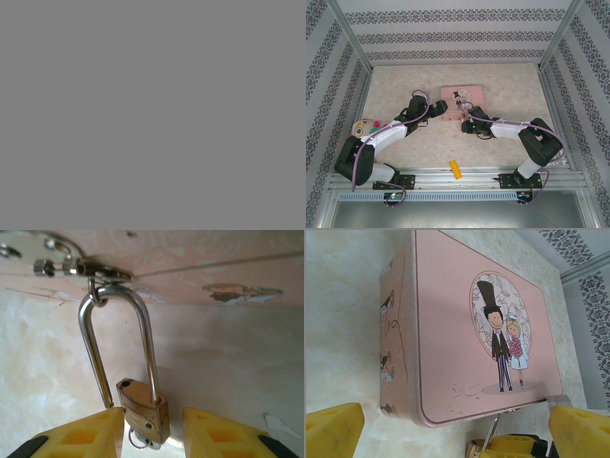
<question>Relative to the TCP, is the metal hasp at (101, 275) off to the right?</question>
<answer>No</answer>
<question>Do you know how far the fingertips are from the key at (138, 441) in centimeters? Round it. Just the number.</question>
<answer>3</answer>
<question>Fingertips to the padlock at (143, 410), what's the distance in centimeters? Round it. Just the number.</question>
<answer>1</answer>
